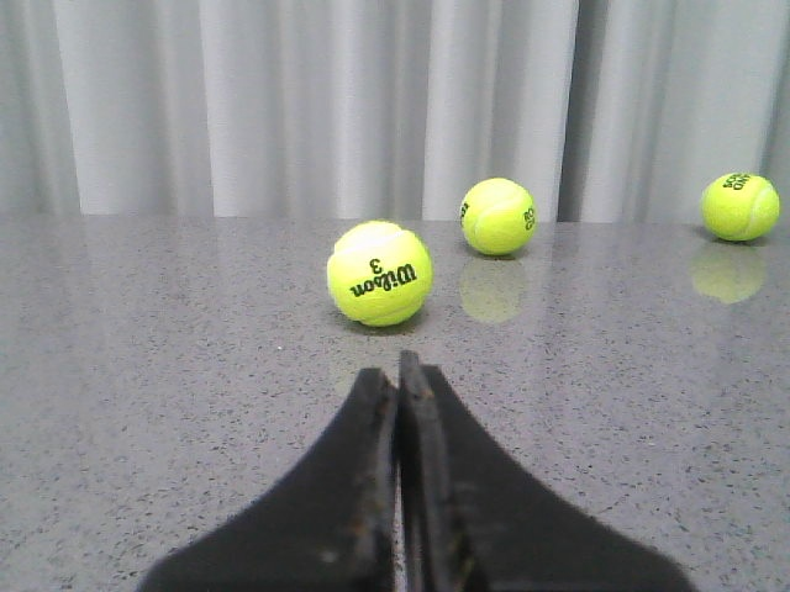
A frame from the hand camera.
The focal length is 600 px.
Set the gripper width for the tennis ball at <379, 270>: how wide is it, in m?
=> 0.065 metres
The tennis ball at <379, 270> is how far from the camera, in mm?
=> 365 millimetres
